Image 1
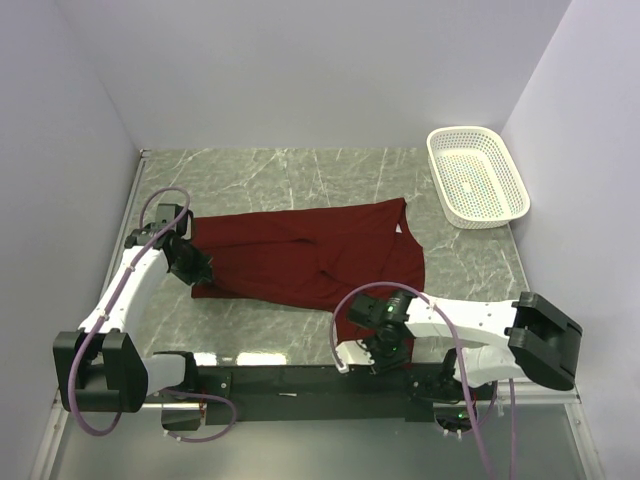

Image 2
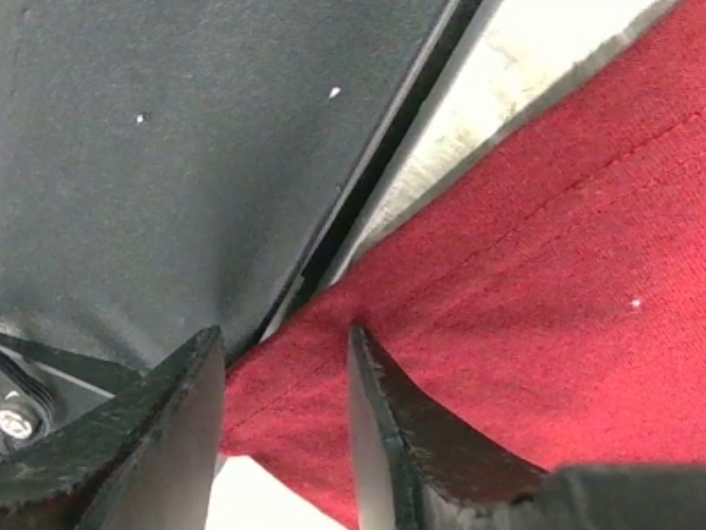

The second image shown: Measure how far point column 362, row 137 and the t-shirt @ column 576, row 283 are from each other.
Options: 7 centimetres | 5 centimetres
5 centimetres

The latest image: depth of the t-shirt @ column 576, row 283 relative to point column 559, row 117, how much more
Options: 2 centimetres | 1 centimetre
2 centimetres

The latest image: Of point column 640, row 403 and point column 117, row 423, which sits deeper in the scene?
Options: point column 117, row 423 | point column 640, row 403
point column 640, row 403

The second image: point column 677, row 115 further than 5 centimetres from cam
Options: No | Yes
Yes

